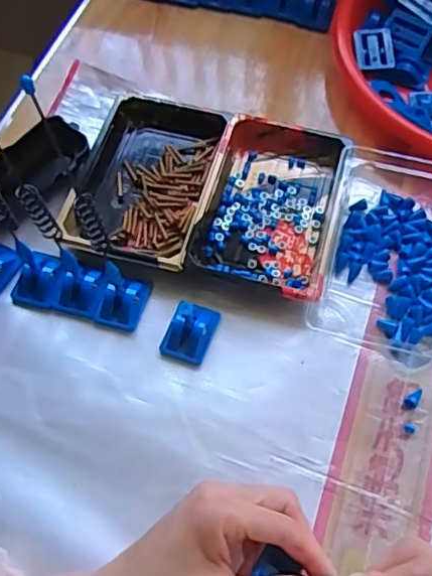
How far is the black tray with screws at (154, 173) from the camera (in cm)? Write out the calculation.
Endpoints: (172, 101), (117, 257)
Actual size ≈ 14.0 cm
Size in pixels = √((172 - 117)² + (257 - 101)²) = 165 px
Focal length ≈ 590 px
Distance from the camera = focal length × actual size / size in pixels = 590 × 14.0 / 165 = 50.1 cm
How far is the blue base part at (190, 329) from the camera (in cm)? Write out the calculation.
Endpoints: (201, 306), (178, 360)
Actual size ≈ 4.4 cm
Size in pixels = √((201 - 178)² + (360 - 306)²) = 59 px
Distance from the camera = focal length × actual size / size in pixels = 590 × 4.4 / 59 = 44.0 cm
